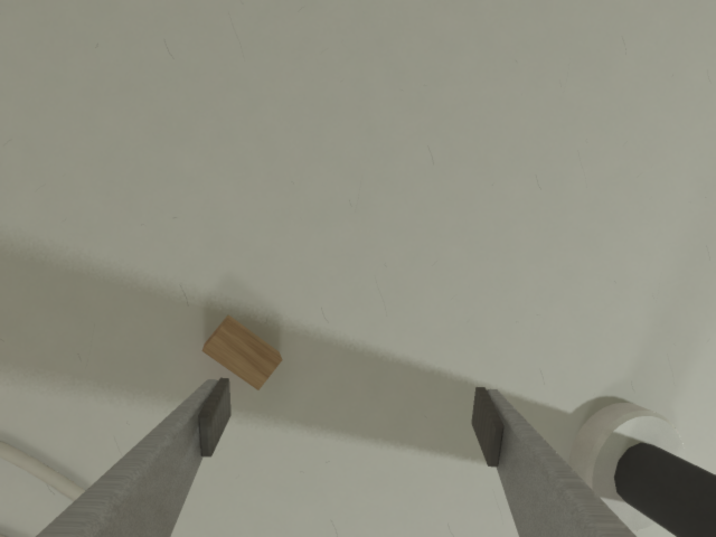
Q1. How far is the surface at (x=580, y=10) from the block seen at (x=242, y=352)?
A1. Measured in 3D, the distance from the surface at (x=580, y=10) to the block seen at (x=242, y=352) is 0.324 m.

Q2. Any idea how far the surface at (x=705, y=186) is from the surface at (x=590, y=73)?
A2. The distance from the surface at (x=705, y=186) to the surface at (x=590, y=73) is 0.135 m.

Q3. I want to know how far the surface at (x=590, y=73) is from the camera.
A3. The z-distance from the camera to the surface at (x=590, y=73) is 0.321 m.

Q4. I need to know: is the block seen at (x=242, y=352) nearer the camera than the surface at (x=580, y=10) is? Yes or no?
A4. yes

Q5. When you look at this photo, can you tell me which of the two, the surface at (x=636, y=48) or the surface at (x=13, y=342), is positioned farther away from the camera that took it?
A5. Comparing how far the surface at (x=636, y=48) and the surface at (x=13, y=342) are from the camera, the farther is the surface at (x=636, y=48).

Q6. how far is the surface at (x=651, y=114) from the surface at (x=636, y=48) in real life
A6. The surface at (x=636, y=48) and the surface at (x=651, y=114) sit about 0.049 m from each other.

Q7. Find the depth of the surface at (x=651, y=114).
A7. The camera's distance to the surface at (x=651, y=114) comes out to 0.337 m.

